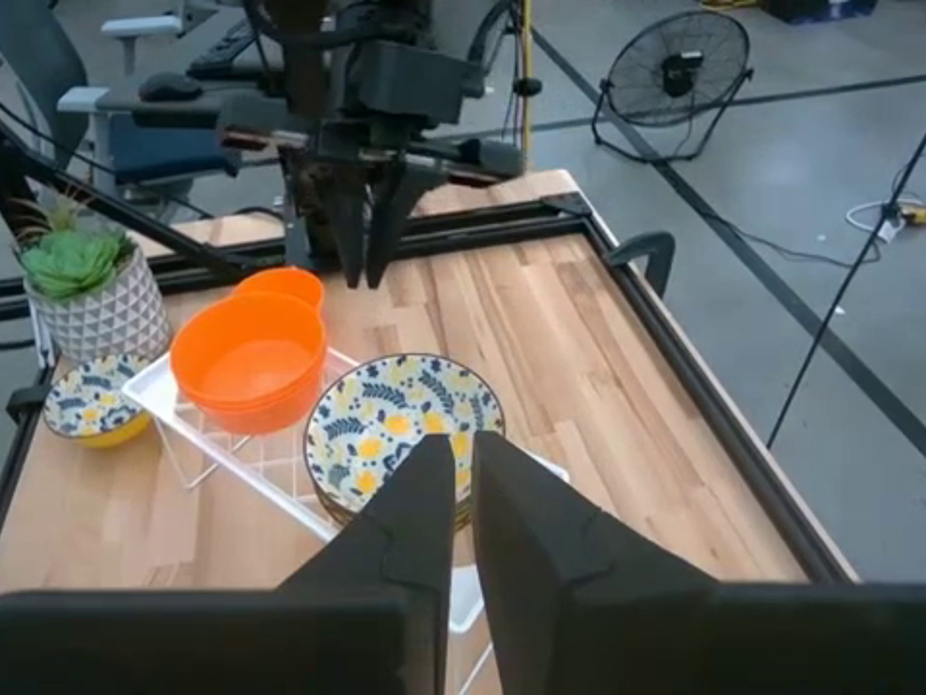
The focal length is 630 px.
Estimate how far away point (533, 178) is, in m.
1.012
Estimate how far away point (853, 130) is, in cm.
285.4
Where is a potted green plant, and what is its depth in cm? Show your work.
Location: (93, 292)
Edge pixels: (55, 206), (120, 354)
Span in pixels = √((120 - 55)² + (354 - 206)²) = 162 px
Actual span ≈ 18.0 cm
Distance from the camera = focal length × actual span / span in pixels = 630 × 18.0 / 162 = 70.0 cm
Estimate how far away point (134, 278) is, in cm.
71.5
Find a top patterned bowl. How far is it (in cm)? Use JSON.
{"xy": [411, 396], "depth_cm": 43.2}
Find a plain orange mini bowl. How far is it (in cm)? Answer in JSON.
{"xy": [247, 350], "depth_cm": 52.8}
